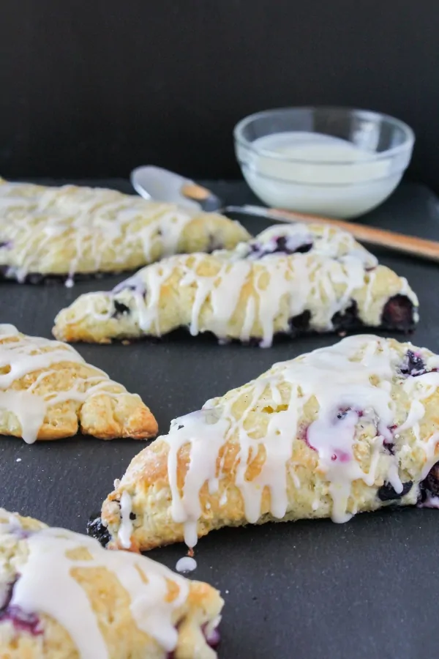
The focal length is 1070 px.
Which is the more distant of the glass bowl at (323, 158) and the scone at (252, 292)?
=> The glass bowl.
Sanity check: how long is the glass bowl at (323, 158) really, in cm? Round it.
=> 8 cm.
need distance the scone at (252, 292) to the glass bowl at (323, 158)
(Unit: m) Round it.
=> 0.12 m.
